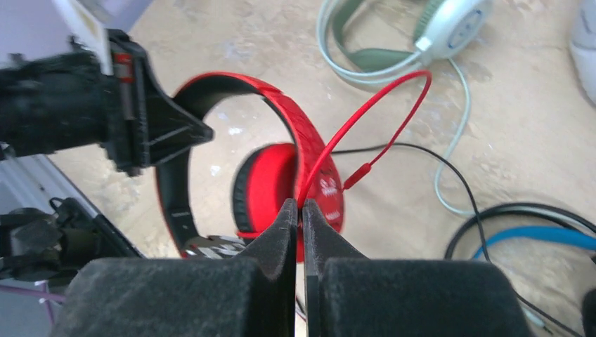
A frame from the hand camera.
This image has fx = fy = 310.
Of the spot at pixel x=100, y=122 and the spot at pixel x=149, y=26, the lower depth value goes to the spot at pixel x=100, y=122.
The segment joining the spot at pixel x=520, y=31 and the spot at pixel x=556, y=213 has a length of 25.8 cm.
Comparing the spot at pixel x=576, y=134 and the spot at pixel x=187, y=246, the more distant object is the spot at pixel x=576, y=134.
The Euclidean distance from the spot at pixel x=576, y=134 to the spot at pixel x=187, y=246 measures 47.8 cm.
